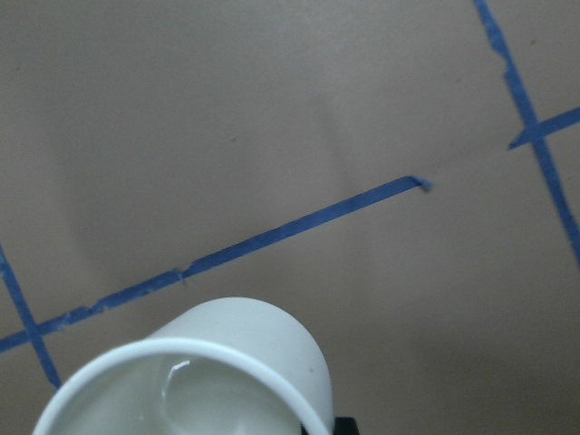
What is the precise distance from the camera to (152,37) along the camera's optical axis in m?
0.303

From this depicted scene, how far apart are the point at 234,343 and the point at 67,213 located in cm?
23.1

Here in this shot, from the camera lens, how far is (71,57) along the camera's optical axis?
308 mm

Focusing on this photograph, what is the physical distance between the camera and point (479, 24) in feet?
0.934

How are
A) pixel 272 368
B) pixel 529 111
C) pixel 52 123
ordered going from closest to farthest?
pixel 272 368
pixel 529 111
pixel 52 123

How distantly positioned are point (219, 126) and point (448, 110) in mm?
161

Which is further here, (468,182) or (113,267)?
(113,267)

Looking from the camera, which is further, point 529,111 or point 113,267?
point 113,267

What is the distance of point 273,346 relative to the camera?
15.6 centimetres

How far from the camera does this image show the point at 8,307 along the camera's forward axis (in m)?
0.323

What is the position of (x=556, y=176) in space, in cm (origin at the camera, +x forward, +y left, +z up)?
(28.6, -18.2, 2.7)

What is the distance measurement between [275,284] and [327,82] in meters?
0.148

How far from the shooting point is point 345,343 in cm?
30.4

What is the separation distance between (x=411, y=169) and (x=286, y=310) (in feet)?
0.443

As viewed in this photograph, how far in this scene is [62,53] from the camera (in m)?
0.308

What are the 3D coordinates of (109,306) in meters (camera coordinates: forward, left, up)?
(0.316, 0.137, -0.068)

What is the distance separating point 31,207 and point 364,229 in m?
0.250

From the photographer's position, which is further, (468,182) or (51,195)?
(51,195)

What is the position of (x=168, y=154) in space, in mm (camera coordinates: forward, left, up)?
(307, 90, 45)

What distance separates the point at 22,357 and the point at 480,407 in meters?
0.346

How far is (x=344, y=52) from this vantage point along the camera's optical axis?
293 millimetres

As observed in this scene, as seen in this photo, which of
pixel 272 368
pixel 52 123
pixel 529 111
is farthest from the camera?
pixel 52 123

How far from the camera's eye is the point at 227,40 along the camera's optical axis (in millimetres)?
299
